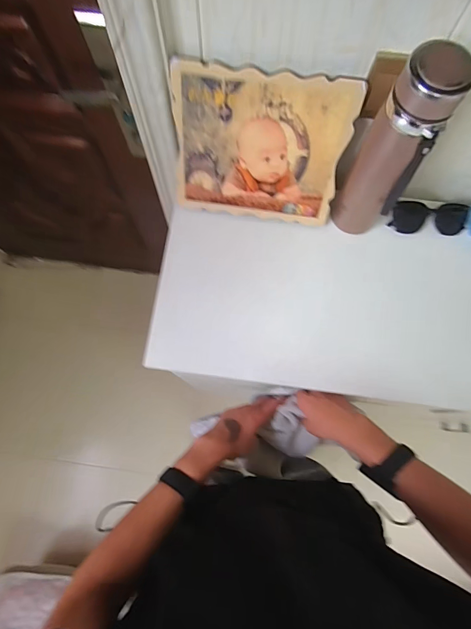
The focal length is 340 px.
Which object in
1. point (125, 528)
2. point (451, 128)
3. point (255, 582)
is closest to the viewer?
point (255, 582)

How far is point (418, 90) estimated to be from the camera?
0.381 m

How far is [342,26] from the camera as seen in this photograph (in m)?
0.426

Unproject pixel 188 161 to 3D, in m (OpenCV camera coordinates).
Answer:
(-0.078, -0.250, 0.574)

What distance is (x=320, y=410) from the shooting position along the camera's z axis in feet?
1.797

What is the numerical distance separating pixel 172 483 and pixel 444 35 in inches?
26.03

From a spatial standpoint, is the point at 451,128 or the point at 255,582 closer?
the point at 255,582

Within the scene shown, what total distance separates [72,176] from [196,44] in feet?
2.873

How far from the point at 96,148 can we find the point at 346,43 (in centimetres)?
81.8

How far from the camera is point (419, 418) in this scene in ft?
3.721

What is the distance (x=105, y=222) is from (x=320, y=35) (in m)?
1.071

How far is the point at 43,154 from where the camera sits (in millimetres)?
1099

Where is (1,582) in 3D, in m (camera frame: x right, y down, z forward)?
(-0.746, 0.855, 1.035)

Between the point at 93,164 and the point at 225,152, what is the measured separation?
719mm

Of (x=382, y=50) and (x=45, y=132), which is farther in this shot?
(x=45, y=132)

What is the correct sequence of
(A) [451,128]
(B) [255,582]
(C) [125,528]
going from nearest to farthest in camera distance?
1. (B) [255,582]
2. (C) [125,528]
3. (A) [451,128]

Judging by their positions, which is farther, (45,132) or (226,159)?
(45,132)

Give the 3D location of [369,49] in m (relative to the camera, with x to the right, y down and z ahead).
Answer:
(0.169, -0.332, 0.448)

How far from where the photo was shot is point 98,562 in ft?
1.239

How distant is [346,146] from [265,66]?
0.524ft

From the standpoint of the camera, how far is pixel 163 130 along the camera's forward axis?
59.1 cm

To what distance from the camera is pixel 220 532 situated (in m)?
0.404

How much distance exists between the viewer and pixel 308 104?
0.495 m
